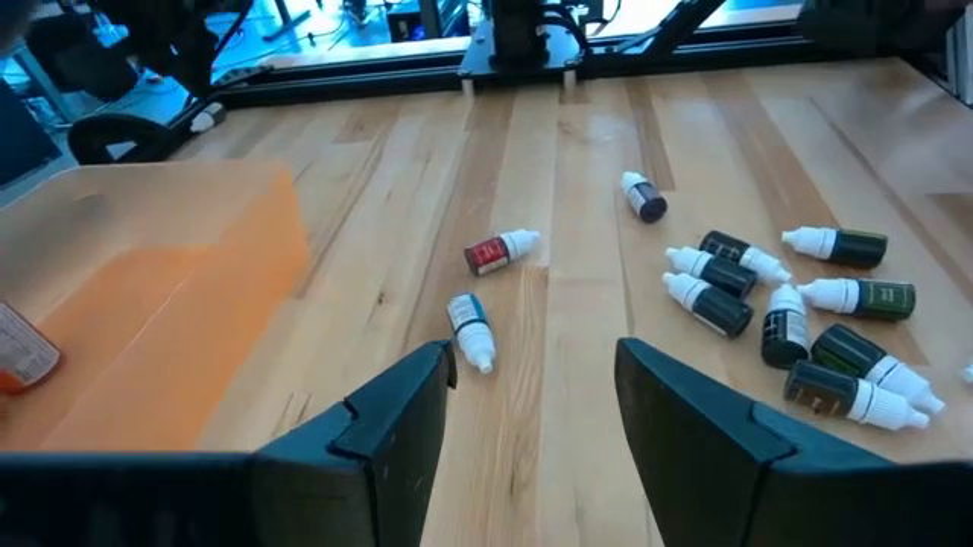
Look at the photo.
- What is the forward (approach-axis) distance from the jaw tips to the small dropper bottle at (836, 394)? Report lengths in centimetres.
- About 7.7 cm.
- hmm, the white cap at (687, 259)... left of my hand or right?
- Going by the photo, right.
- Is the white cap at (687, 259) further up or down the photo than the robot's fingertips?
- The white cap at (687, 259) is further up in the photo.
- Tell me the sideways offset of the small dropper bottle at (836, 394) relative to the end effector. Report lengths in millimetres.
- 133 mm to the right, approximately.
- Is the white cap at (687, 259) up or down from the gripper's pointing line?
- Go down.
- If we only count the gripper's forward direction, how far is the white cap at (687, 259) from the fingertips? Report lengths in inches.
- Something like 6.5 in.
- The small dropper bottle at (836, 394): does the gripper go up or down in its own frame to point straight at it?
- Move the gripper down.
